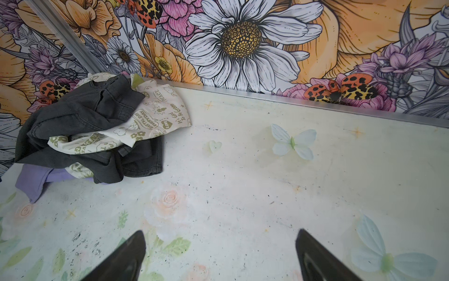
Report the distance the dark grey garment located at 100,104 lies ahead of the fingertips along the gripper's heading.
30.8 cm.
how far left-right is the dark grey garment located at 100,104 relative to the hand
27.2 cm left.
